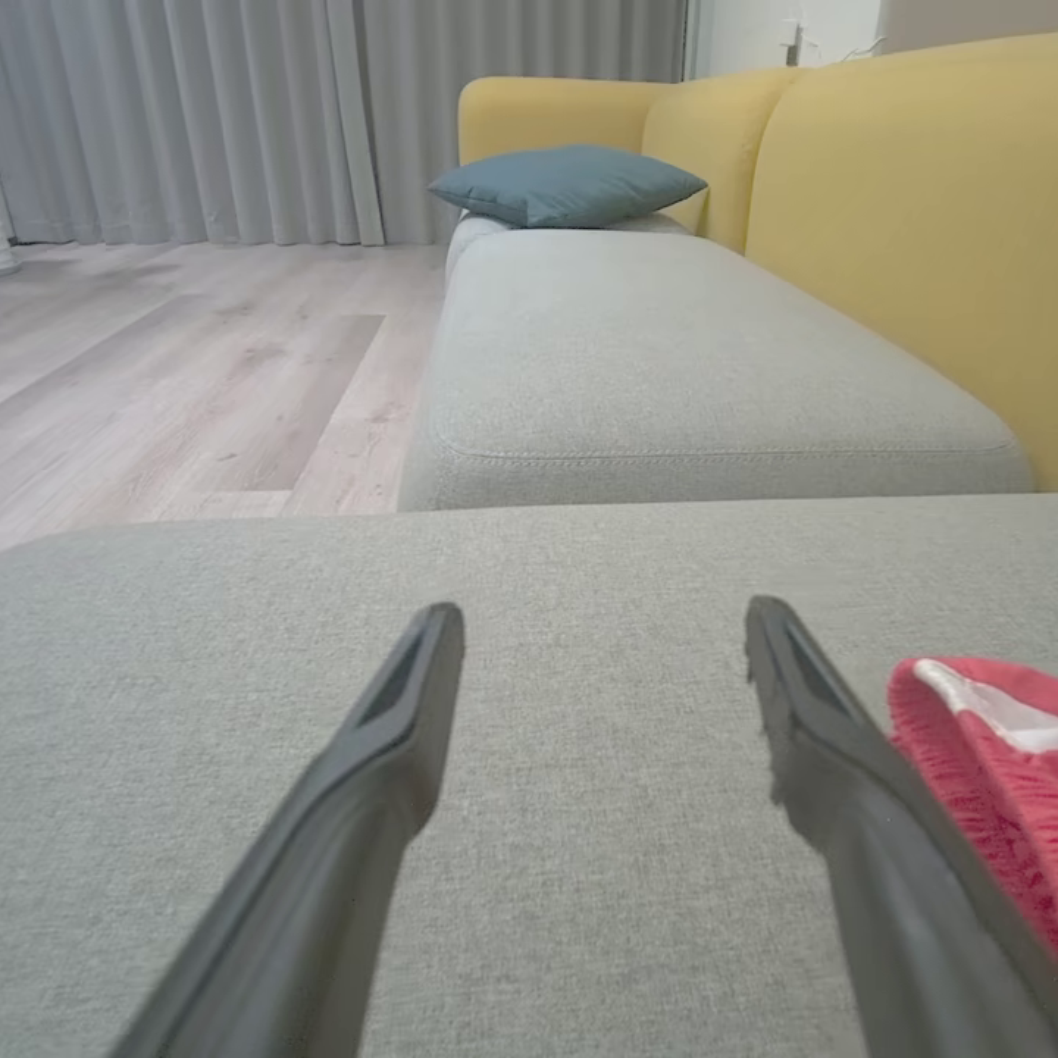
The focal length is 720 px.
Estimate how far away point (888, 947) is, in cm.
6.4
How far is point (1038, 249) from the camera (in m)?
0.674
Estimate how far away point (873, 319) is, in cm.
97.3
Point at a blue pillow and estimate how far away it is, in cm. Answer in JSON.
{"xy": [582, 185], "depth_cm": 152.3}
